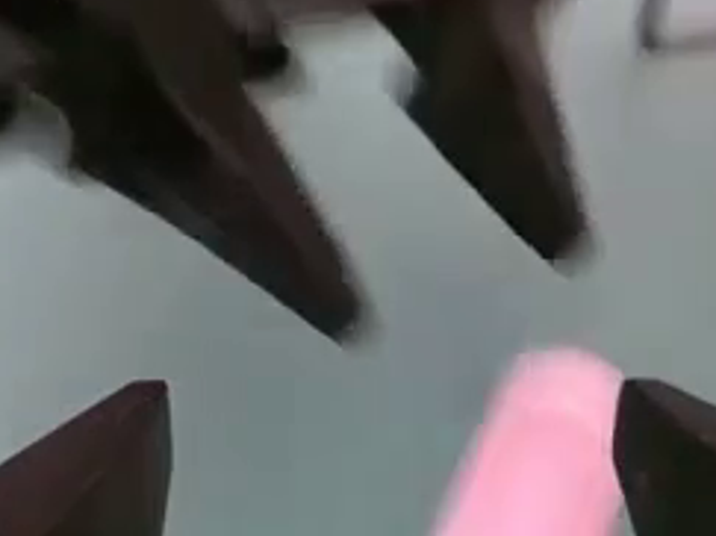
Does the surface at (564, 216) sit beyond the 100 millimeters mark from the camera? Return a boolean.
true

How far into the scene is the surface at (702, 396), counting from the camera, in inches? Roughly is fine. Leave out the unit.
10

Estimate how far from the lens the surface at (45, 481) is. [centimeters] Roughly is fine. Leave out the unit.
8

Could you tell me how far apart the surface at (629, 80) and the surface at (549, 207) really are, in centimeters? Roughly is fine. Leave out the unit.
21

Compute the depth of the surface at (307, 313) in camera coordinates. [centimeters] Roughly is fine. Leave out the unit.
18

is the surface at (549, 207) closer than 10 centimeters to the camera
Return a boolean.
false

